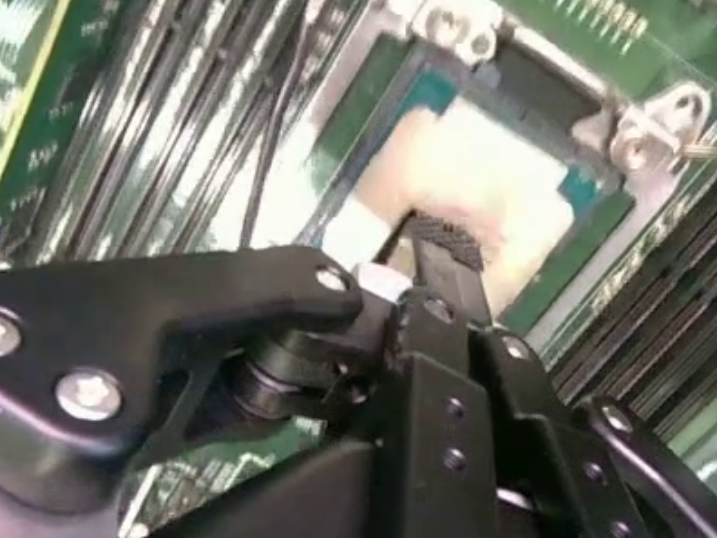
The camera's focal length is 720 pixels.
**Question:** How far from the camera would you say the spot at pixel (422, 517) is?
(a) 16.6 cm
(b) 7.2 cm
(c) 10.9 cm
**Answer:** b

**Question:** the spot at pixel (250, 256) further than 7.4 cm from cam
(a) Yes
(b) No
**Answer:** a

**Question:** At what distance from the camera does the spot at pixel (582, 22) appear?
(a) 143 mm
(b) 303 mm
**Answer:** a

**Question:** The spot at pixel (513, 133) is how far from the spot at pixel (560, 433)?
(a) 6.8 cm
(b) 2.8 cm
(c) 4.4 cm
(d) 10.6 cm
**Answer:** a

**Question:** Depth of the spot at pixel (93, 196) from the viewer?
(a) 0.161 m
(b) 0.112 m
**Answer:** a

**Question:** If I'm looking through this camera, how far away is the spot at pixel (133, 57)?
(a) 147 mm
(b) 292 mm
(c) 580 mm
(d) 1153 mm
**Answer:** a

